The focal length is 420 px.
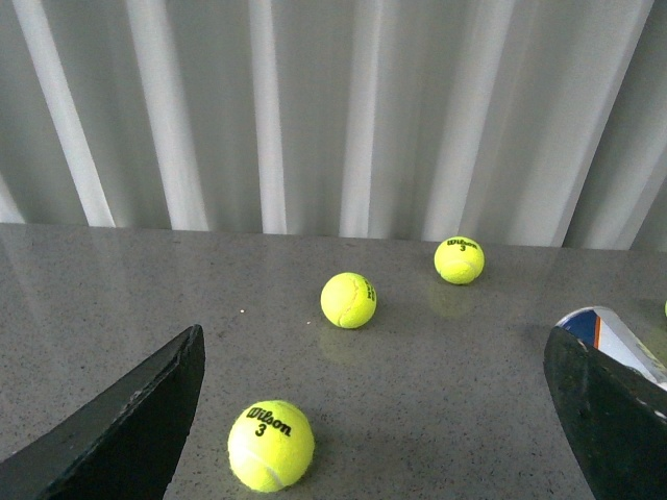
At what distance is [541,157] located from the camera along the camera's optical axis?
64.4cm

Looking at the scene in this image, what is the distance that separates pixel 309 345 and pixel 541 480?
0.26 meters

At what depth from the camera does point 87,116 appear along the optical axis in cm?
59.0

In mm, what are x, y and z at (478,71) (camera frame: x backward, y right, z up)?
(-566, 200, 253)

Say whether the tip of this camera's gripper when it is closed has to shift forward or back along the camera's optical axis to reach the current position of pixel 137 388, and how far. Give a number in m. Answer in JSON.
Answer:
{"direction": "back", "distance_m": 0.026}

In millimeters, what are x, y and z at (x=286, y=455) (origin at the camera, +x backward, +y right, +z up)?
(-313, -35, -151)

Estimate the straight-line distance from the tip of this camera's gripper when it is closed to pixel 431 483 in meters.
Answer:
0.31

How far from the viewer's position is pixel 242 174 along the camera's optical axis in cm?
68.1

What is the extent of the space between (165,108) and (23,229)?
330mm

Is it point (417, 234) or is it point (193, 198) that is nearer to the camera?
point (193, 198)

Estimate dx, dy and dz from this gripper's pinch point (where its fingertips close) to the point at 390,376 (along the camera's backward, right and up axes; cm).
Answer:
(-34.5, 5.3, -10.8)

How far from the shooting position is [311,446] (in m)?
0.34

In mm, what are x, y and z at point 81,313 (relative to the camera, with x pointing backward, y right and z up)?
(-507, -309, -70)

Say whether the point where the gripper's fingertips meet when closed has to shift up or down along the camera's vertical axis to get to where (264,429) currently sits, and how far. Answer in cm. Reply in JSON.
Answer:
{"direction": "down", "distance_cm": 11.1}

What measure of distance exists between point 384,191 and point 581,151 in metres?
0.30

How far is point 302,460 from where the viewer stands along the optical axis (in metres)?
0.32

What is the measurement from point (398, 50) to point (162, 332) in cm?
46.6

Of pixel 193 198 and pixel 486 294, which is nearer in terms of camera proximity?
pixel 486 294

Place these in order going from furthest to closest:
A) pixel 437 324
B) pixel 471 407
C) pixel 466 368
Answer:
pixel 437 324 > pixel 466 368 > pixel 471 407

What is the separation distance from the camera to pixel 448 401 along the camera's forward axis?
42.3cm

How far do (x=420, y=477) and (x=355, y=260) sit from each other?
34.8 cm

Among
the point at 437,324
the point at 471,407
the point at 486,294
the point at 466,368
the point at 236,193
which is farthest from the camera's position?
the point at 236,193

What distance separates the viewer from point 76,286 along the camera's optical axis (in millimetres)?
552

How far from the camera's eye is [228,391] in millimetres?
418

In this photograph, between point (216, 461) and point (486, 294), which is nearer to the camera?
point (216, 461)

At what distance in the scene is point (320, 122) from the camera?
0.62 m

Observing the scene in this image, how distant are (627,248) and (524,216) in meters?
0.20
